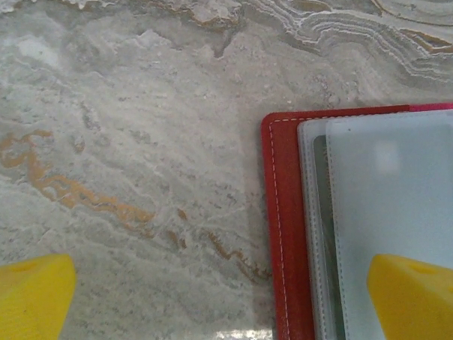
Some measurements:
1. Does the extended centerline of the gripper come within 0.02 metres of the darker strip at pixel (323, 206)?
no
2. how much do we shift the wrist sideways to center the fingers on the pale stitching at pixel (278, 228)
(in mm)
right by 21 millimetres
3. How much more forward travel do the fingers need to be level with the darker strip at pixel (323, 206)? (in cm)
2.1 centimetres
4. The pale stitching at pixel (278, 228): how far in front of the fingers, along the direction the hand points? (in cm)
1.9 centimetres
